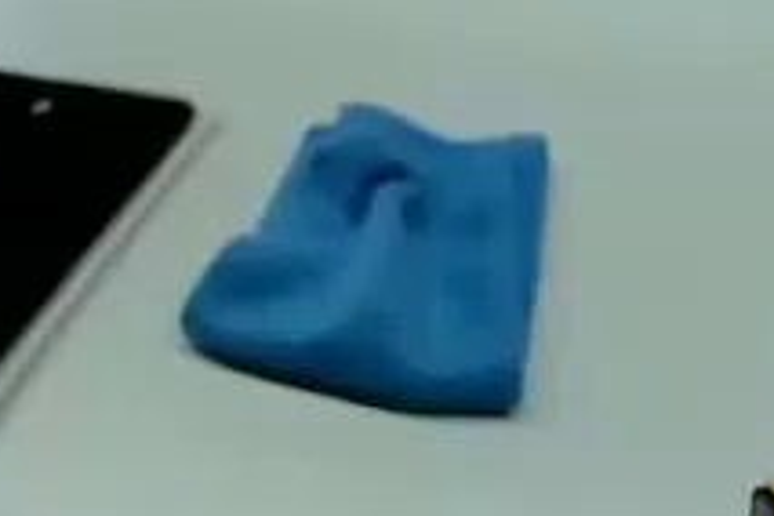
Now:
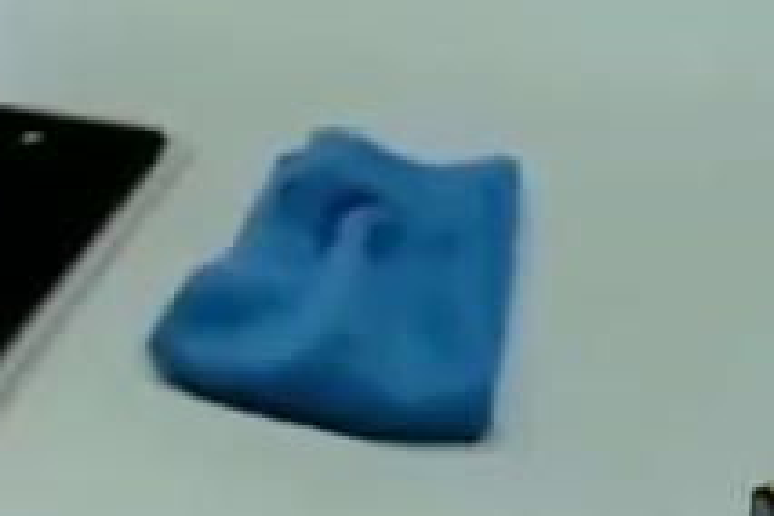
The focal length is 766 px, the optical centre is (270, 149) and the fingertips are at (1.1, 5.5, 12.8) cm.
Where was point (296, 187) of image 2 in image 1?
[327, 159]
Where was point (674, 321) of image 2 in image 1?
[695, 304]
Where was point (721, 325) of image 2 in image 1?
[740, 310]
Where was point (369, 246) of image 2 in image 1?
[401, 221]
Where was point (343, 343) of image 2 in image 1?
[375, 316]
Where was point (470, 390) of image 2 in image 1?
[499, 366]
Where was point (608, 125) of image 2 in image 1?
[632, 105]
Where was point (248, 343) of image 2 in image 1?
[280, 314]
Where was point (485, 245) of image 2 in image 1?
[515, 223]
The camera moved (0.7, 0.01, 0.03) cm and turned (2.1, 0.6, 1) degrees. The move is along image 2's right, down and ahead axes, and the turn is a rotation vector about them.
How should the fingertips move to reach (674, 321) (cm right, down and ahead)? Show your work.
Match in image 1: (695, 304)
Lens distortion: too large to triangulate
Depth ~ 19.8 cm
Right of the camera ~ 11.8 cm
Down from the camera ~ 5.0 cm
Offset = (right, down, depth) - fingertips = (11.8, 5.0, 19.8) - (1.1, 5.5, 12.8) = (10.7, -0.5, 7.0) cm
Between the fingers? no
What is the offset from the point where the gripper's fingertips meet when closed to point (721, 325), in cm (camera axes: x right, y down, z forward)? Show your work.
Match in image 1: (740, 310)
Lens distortion: too large to triangulate
Depth ~ 19.3 cm
Right of the camera ~ 13.3 cm
Down from the camera ~ 5.2 cm
Offset = (right, down, depth) - fingertips = (13.3, 5.2, 19.3) - (1.1, 5.5, 12.8) = (12.2, -0.3, 6.5) cm
Between the fingers? no
